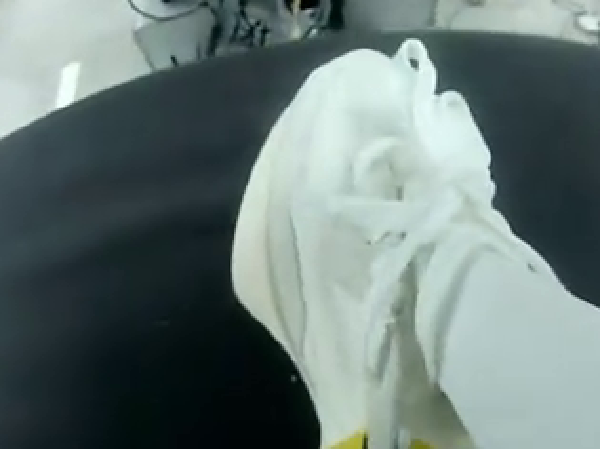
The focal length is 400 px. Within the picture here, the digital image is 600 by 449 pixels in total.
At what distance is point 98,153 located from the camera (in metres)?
0.278

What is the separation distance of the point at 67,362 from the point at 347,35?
31.2 centimetres

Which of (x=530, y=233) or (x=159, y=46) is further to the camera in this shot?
(x=159, y=46)

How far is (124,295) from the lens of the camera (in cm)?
24.4

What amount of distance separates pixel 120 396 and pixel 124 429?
0.021 metres

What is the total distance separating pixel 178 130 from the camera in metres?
0.276

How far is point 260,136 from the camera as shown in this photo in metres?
0.268

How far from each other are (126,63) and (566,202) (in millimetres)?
1381

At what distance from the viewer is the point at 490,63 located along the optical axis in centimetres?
27.8

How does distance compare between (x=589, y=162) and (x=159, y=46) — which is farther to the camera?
(x=159, y=46)

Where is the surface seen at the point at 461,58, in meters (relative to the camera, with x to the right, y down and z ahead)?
(0.119, -0.136, 0.280)

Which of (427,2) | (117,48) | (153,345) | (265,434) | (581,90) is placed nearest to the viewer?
(265,434)

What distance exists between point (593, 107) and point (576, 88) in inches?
0.87

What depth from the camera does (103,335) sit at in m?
0.238

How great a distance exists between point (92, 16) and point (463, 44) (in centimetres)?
164.7

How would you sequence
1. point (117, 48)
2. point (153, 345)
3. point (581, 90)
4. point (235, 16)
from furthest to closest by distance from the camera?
point (117, 48) → point (235, 16) → point (581, 90) → point (153, 345)

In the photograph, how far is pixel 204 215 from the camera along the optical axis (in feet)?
0.836

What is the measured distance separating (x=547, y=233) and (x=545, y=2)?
1.627 meters

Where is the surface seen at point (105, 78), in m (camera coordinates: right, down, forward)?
(-0.690, -0.514, 1.222)

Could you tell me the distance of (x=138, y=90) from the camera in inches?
11.48

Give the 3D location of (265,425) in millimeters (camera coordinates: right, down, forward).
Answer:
(-24, 115, 215)

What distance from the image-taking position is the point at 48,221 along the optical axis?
266 mm

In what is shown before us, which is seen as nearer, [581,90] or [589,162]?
[589,162]
